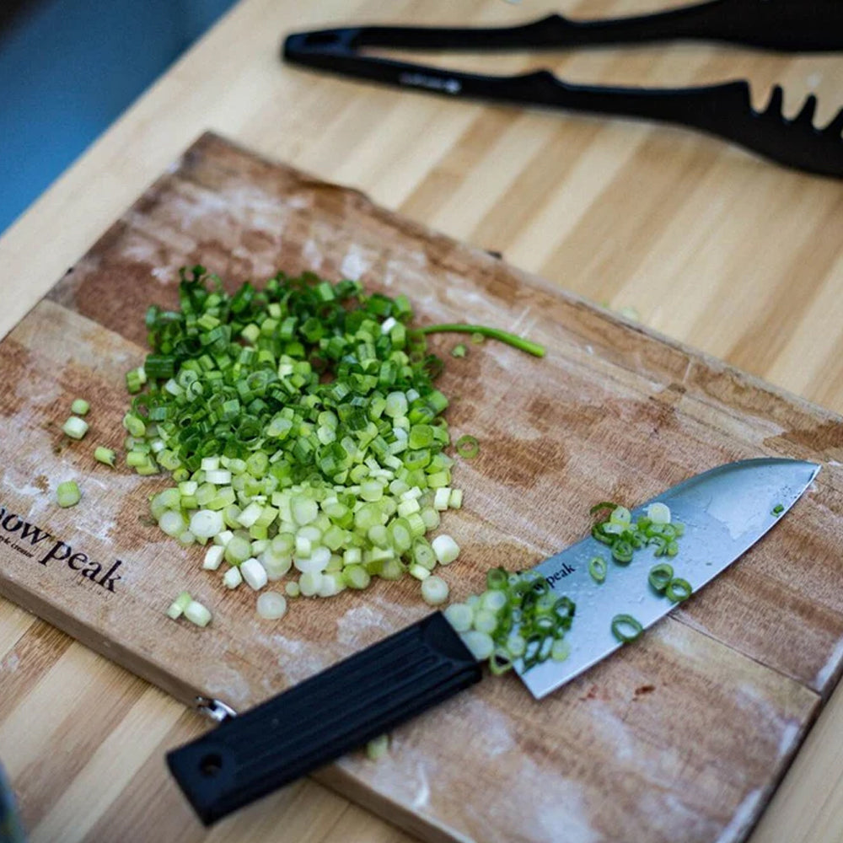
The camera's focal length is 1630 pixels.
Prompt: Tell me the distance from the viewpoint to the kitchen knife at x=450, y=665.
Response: 55.9 centimetres

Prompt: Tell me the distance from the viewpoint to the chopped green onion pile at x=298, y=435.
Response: 61.8 centimetres

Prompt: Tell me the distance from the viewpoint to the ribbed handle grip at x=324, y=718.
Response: 54.7 centimetres

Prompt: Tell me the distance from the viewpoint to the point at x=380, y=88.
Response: 77.6 centimetres

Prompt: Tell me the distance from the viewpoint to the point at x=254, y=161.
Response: 71.4 centimetres

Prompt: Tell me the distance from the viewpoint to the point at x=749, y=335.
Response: 68.1 centimetres

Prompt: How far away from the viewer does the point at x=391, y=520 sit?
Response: 60.5 centimetres

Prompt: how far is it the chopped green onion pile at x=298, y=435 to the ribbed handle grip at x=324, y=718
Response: 11.9 centimetres

